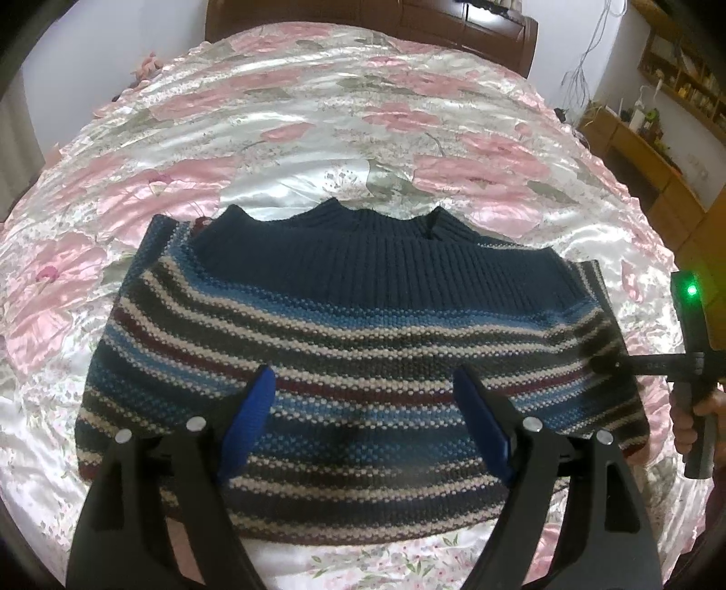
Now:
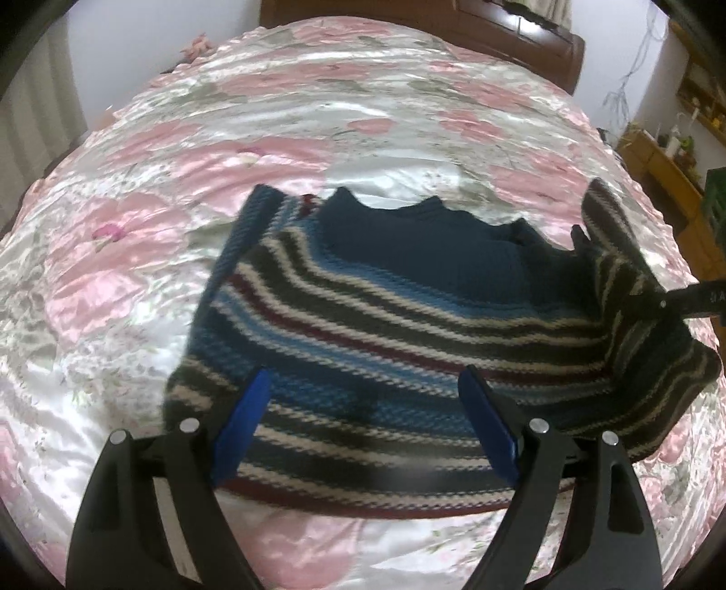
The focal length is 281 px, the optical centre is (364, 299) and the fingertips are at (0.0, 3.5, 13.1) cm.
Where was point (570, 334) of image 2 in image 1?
[486, 341]
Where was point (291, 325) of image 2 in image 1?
[167, 351]
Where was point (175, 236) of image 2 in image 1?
[93, 273]
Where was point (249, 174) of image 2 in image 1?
[157, 203]
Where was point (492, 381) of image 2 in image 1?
[375, 403]
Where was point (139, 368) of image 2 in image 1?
[67, 395]
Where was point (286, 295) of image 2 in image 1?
[163, 322]
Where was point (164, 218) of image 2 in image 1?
[87, 257]
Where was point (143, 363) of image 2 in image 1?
[69, 390]
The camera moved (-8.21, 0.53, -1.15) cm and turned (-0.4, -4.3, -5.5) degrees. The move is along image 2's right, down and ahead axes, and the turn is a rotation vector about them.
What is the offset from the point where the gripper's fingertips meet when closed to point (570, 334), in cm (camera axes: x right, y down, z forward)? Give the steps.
Match in image 1: (486, 341)
Lens distortion: too large to triangulate
Estimated depth ≈ 19.7 cm
Right of the camera ≈ 18.2 cm
Down from the camera ≈ 3.1 cm
Offset = (right, down, depth) − fingertips = (18.2, 3.1, 19.7) − (0.0, 3.5, 13.1) = (18.2, -0.4, 6.6) cm
Between the fingers? no
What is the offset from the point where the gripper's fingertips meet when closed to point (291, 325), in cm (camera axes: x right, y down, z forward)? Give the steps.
Match in image 1: (167, 351)
Lens distortion: too large to triangulate
Estimated depth ≈ 18.2 cm
Right of the camera = (x − centre x) × depth / focal length = (291 − 364) × 18.2 / 281 = -4.7 cm
Down from the camera = (y − centre y) × depth / focal length = (325 − 299) × 18.2 / 281 = 1.7 cm
Offset = (right, down, depth) − fingertips = (-4.7, 1.7, 18.2) − (0.0, 3.5, 13.1) = (-4.7, -1.8, 5.1) cm
Between the fingers? no
